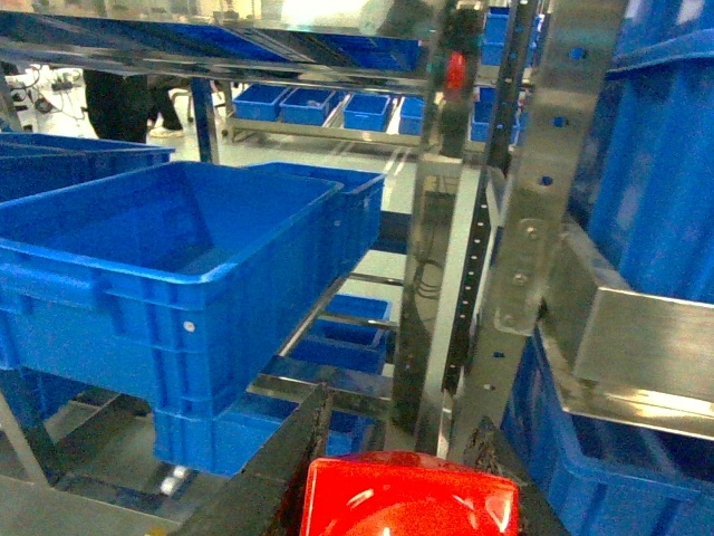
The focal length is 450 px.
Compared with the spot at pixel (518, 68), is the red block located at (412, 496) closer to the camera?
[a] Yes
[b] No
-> a
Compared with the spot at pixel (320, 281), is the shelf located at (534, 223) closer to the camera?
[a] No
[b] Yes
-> b
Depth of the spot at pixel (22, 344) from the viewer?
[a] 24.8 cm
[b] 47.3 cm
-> b
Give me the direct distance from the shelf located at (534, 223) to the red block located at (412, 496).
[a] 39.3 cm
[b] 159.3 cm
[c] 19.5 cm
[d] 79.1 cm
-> a
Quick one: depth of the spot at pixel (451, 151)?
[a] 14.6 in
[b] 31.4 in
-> a
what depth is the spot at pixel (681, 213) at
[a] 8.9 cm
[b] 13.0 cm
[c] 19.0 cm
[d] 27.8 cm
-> d
